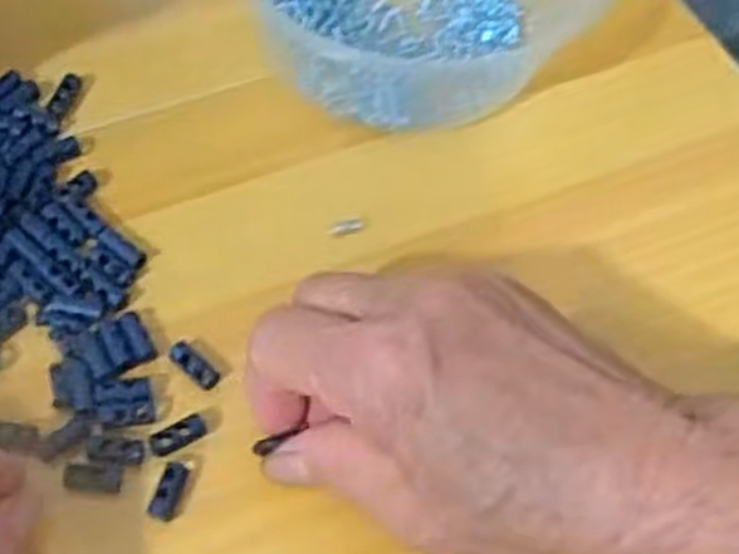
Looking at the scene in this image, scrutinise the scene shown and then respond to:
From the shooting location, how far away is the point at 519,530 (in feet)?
0.798

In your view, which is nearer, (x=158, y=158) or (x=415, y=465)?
(x=415, y=465)

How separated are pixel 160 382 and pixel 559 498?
0.137 meters

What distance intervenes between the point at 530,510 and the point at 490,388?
0.030m

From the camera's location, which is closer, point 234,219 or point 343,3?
point 234,219

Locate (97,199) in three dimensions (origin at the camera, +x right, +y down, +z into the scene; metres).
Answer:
(-0.099, -0.028, 0.351)

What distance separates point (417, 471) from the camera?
25.1 centimetres

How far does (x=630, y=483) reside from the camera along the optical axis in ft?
0.777

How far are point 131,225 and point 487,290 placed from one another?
0.142 metres

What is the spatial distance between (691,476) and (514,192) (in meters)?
0.186

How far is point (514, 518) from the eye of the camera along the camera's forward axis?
0.243m

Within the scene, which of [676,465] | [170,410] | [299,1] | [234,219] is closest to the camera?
[676,465]

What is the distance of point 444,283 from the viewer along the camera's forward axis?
26.7 cm

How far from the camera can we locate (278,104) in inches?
15.49

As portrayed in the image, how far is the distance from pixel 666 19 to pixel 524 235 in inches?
4.43

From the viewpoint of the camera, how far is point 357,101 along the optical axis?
379 mm

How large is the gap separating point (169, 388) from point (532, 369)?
0.405 feet

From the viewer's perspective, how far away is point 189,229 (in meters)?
0.356

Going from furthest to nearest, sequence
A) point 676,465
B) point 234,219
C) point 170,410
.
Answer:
point 234,219 > point 170,410 > point 676,465

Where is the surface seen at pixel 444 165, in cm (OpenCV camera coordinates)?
(2.7, -4.2, 40.0)

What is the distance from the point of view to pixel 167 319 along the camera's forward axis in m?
0.328

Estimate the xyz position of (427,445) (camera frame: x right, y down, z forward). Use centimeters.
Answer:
(1.4, 4.2, 24.7)

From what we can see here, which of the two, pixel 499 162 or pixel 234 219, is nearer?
pixel 234 219
